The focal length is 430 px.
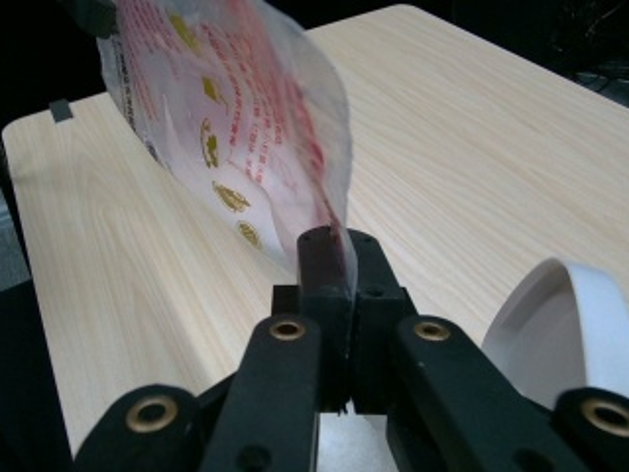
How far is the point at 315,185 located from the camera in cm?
10.6

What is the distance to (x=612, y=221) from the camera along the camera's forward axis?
36.4 cm

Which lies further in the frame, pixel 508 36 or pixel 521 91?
pixel 508 36

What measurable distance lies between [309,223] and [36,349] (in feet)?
1.15

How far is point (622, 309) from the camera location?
10.6 cm

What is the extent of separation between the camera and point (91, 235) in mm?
357

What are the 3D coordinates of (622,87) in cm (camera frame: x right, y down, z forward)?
(109.3, -52.8, 155.6)

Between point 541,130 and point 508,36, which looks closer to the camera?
point 541,130

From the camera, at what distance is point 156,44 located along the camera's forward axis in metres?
0.15

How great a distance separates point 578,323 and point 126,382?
261 mm

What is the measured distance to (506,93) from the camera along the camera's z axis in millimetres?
492

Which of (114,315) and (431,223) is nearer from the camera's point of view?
(114,315)

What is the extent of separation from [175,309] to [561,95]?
18.50 inches

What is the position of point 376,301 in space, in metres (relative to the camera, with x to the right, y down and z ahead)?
(0.011, 0.012, 0.078)

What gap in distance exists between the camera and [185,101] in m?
0.16

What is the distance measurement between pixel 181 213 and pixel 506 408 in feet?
1.15

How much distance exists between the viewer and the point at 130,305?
1.020 ft

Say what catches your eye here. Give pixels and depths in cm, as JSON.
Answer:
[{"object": "packet", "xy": [242, 148], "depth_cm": 14.3}]
